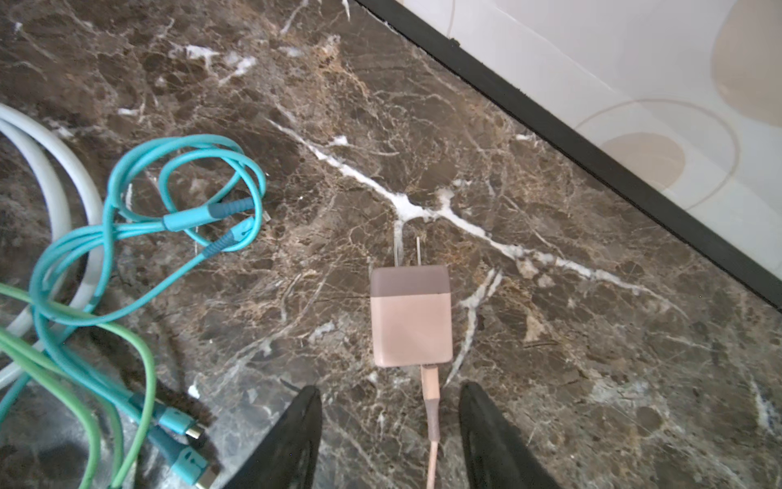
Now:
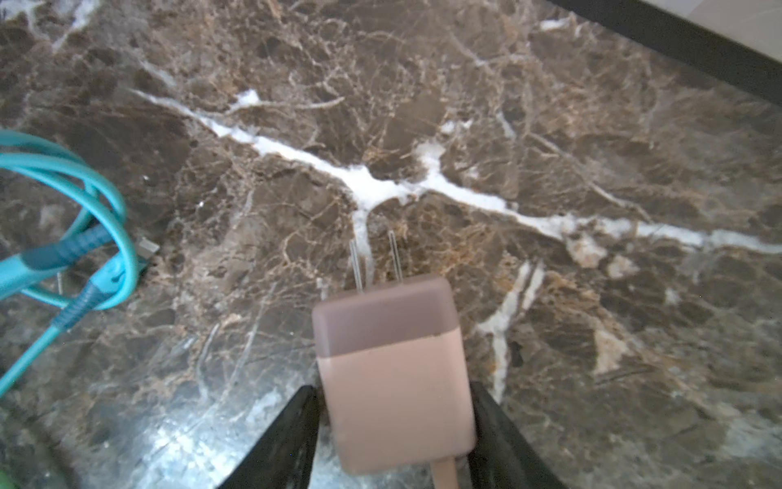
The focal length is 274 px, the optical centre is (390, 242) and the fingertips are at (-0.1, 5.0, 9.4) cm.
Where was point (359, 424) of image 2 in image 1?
[391, 336]
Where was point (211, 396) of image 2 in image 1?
[289, 319]
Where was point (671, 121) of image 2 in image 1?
[580, 204]
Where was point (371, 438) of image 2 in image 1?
[401, 342]
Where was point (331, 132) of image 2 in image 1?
[388, 171]
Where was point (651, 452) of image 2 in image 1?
[551, 393]
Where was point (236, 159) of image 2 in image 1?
[328, 175]
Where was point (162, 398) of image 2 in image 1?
[255, 316]
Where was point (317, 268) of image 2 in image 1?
[368, 250]
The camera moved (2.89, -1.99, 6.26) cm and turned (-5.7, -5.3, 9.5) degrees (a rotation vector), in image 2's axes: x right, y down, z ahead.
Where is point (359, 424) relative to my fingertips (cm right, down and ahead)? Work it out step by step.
Match in image 1: (391, 336)
Lens distortion: small
Corrected for the turn = (391, 336) rotated by (5.7, 5.3, -9.5) degrees = (429, 304)
Disparity in y = 304 − 424 = -120 px
Pixels from centre = 304 − 242 = 62 px
Depth = (focal length × move down − pixels from centre × move ahead) / disparity = (274 × (-1.99) − 62 × 6.26) / (-120) = (-545.26 − 388.12) / (-120) = -933.38 / (-120) = 7.8 cm
Right of the camera ≈ -0.9 cm
Down from the camera ≈ 4.8 cm
From the fingertips = (right, down, depth) − fingertips = (-0.9, 4.8, 7.8) − (-0.1, 5.0, 9.4) = (-0.8, -0.2, -1.6) cm
Would the fingertips close on that exact spot? yes
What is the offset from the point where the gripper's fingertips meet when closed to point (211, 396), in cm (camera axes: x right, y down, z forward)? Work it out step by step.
Match in image 1: (289, 319)
Lens distortion: small
Corrected for the turn = (289, 319) rotated by (5.7, 5.3, -9.5) degrees = (330, 301)
Disparity in x = 330 − 211 = 119 px
Pixels from centre = 330 − 390 = -60 px
Depth = (focal length × move right − pixels from centre × move ahead) / disparity = (274 × 2.89 − (-60) × 6.26) / 119 = (791.86 − (-375.6)) / 119 = 1167.46 / 119 = 9.8 cm
Right of the camera ≈ -6.4 cm
Down from the camera ≈ 5.2 cm
From the fingertips = (right, down, depth) − fingertips = (-6.4, 5.2, 9.8) − (-0.1, 5.0, 9.4) = (-6.3, 0.2, 0.4) cm
Would the fingertips close on that exact spot? no
